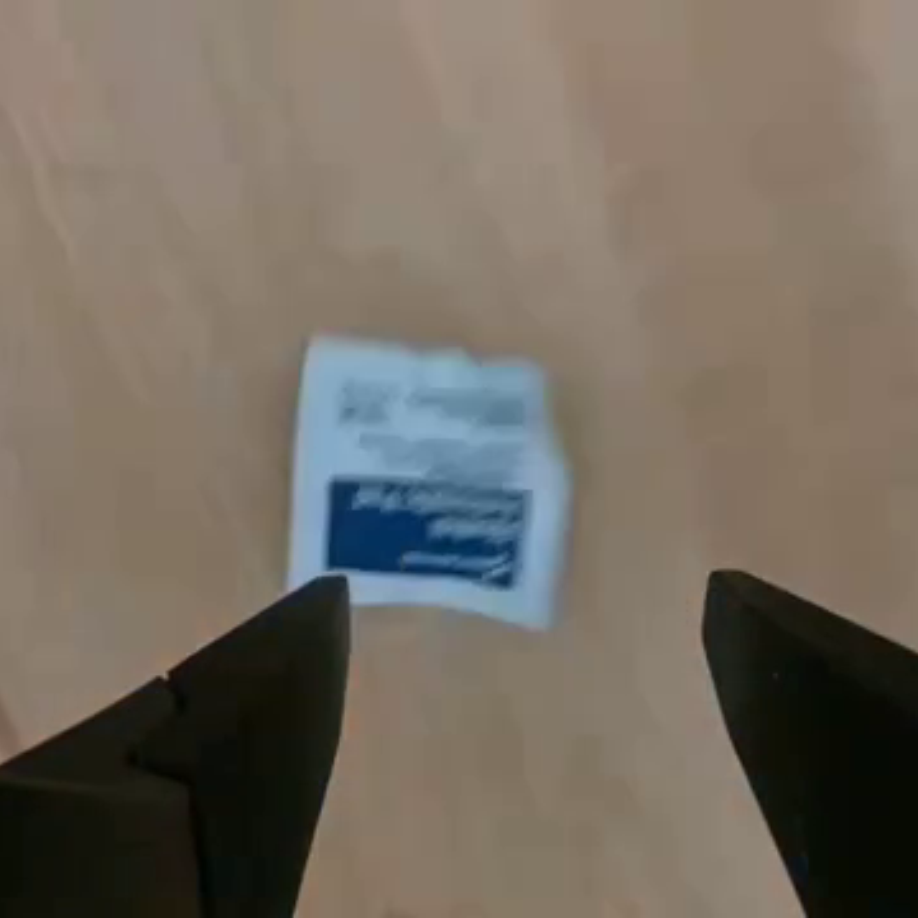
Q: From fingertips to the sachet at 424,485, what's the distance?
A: Around 4.6 cm, I'd say.
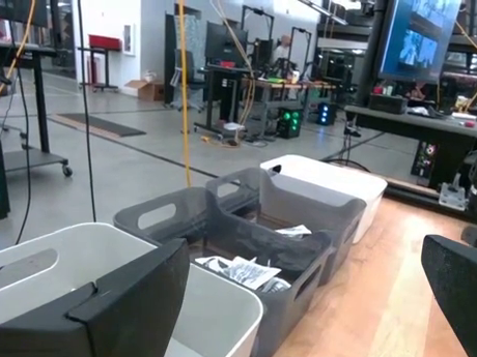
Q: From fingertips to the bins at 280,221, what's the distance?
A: Around 43.0 cm, I'd say.
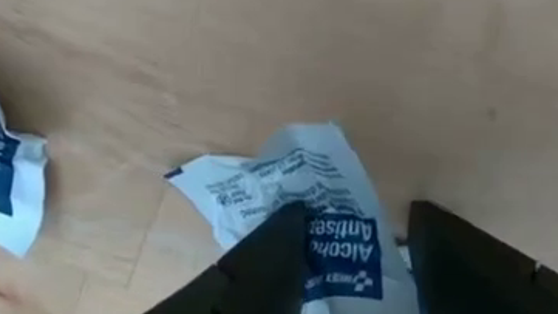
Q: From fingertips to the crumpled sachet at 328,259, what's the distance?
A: Around 1.0 cm, I'd say.
